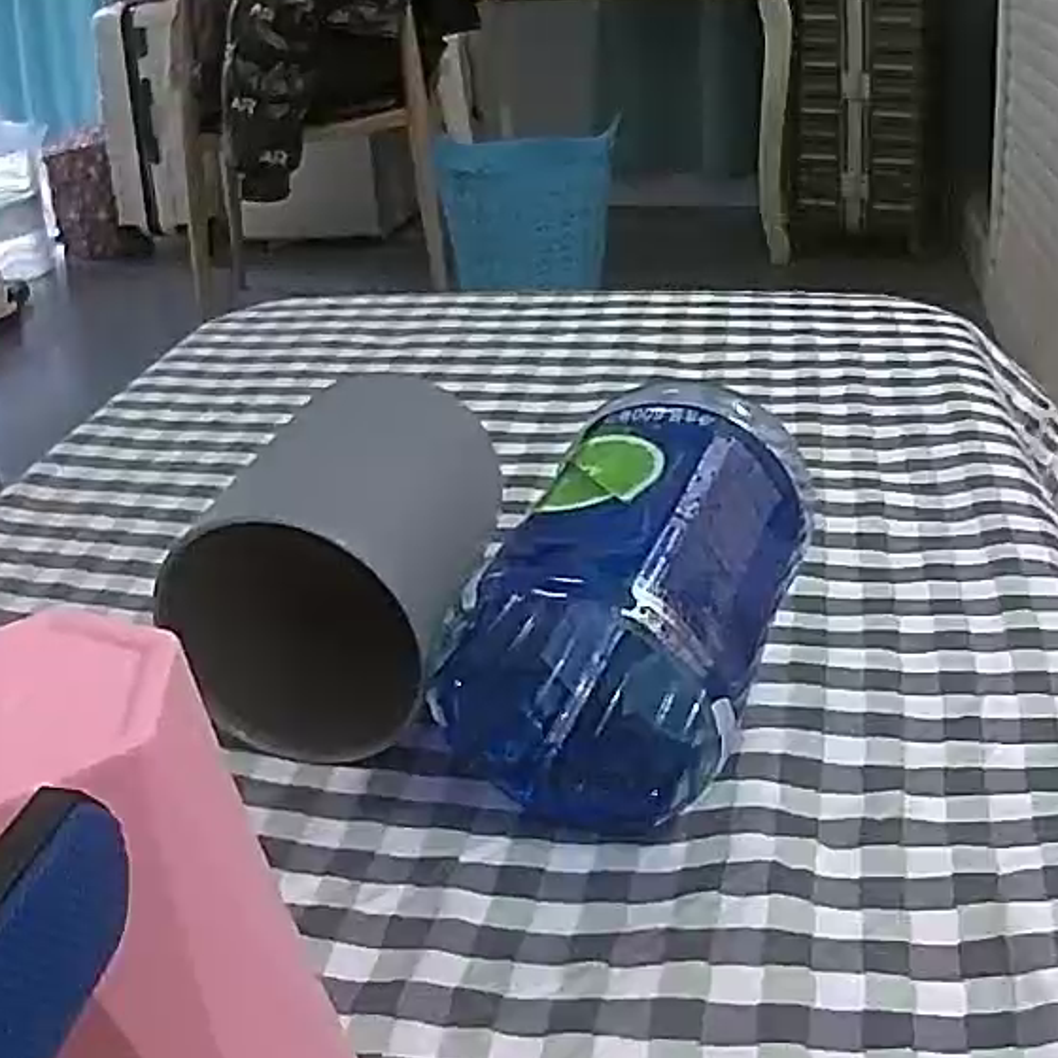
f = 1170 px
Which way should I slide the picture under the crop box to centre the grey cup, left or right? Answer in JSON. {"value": "right"}
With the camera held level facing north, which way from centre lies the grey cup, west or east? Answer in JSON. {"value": "west"}
